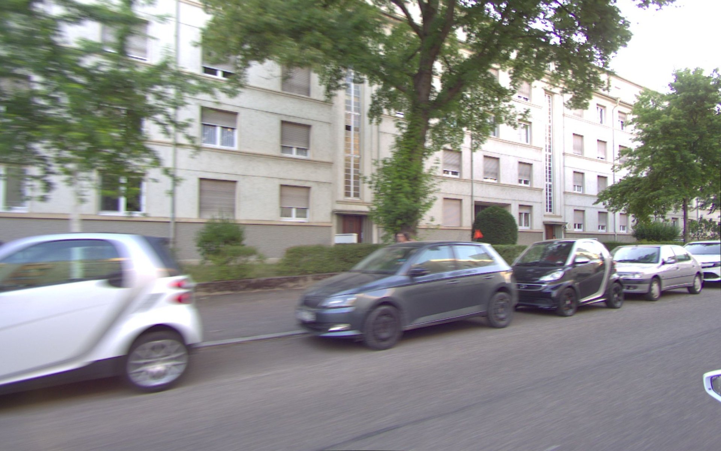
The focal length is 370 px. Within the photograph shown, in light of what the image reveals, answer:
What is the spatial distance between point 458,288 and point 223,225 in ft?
29.5

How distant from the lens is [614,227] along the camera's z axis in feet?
111

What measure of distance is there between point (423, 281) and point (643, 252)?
25.3ft

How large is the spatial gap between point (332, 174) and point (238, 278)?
10.6 metres

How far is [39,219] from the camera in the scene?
521 inches

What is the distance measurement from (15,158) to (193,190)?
820cm

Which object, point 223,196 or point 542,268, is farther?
point 223,196

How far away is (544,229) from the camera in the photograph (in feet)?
95.7

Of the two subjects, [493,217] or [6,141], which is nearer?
[6,141]

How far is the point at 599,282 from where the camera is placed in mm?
8166

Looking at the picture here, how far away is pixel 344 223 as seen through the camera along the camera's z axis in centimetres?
2021

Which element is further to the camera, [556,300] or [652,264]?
[652,264]

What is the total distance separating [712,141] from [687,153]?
3.31ft

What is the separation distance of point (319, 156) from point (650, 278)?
14.2 metres

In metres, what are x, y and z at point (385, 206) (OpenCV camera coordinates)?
(0.68, -0.64, 11.12)

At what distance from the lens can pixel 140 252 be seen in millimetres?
3752

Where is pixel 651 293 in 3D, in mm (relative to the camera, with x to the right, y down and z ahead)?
(7311, 1591, 9367)

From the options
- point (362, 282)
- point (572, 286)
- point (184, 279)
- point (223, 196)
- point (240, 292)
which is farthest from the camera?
point (223, 196)

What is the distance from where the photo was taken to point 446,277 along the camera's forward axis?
5.61 m

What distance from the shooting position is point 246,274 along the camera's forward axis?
398 inches

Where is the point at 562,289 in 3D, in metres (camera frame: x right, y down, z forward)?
(4.00, 1.18, 7.42)

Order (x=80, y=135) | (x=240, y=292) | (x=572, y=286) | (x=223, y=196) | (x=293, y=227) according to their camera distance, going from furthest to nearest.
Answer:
(x=293, y=227)
(x=223, y=196)
(x=240, y=292)
(x=572, y=286)
(x=80, y=135)

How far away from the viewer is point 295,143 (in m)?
18.4
